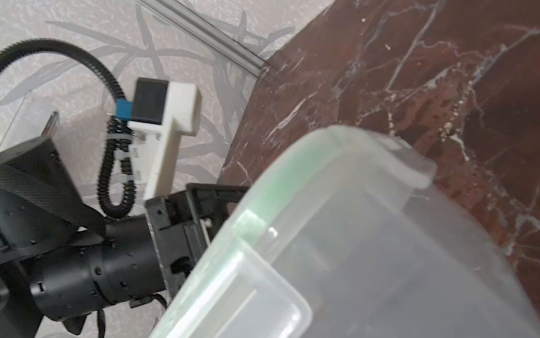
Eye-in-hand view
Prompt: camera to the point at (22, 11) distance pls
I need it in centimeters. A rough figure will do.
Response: 65

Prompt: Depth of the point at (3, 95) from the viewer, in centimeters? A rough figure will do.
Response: 61

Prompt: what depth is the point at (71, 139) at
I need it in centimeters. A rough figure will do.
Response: 66

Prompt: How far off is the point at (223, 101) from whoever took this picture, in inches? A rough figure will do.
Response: 33

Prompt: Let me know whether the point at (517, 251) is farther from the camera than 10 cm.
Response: Yes

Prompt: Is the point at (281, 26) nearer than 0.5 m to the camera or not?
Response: No

